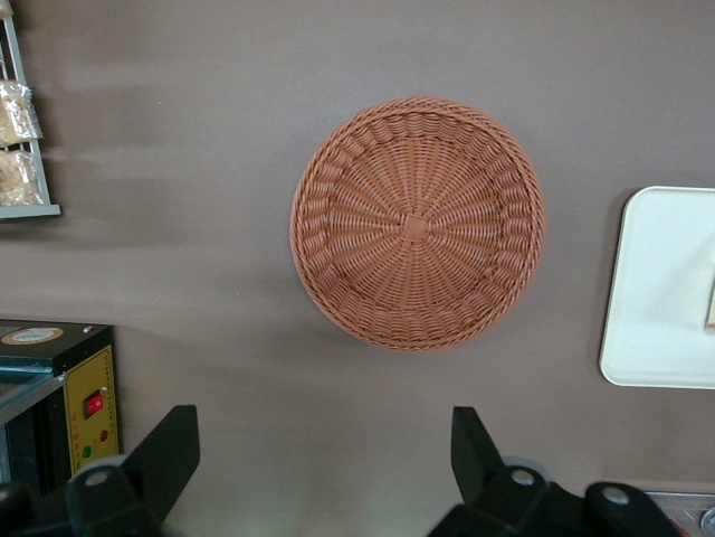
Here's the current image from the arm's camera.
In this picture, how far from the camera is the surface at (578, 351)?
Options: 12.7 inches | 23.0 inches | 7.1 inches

23.0 inches

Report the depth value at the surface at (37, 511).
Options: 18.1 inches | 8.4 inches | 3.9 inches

3.9 inches

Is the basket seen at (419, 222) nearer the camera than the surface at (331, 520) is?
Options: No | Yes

Yes

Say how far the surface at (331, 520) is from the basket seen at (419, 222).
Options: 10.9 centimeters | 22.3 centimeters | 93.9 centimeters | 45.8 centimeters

45.8 centimeters

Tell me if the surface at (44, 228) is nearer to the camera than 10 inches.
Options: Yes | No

No

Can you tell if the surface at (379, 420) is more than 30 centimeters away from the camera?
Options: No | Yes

Yes

